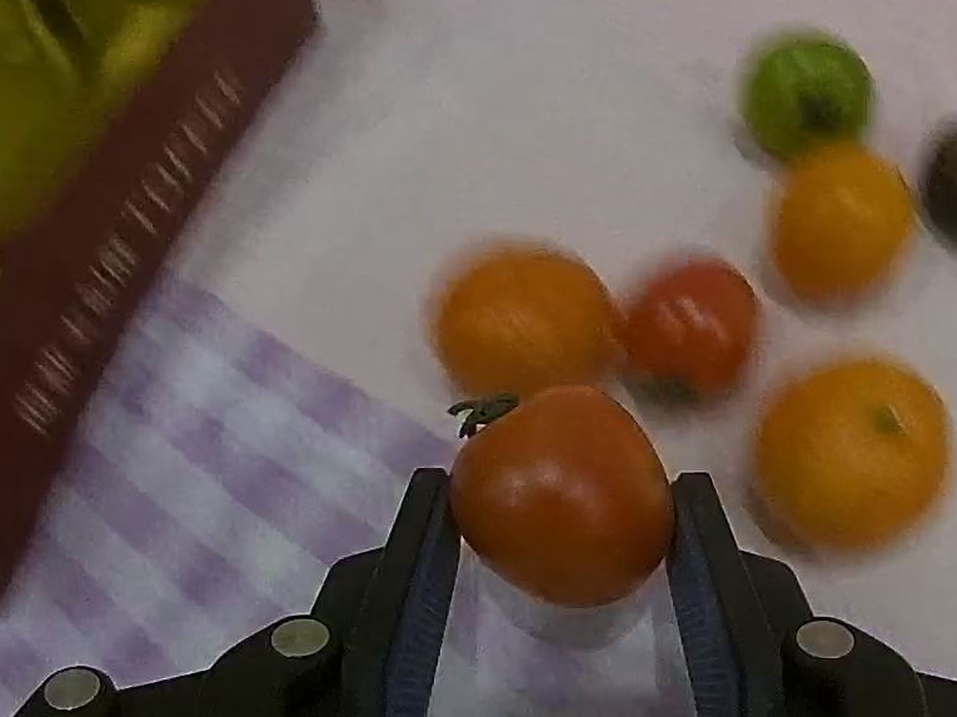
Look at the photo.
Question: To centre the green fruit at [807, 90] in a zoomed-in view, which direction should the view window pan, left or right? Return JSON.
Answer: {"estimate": "right"}

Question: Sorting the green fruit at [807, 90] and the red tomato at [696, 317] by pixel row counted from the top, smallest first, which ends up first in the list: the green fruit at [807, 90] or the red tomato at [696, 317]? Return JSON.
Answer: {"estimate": "the green fruit"}

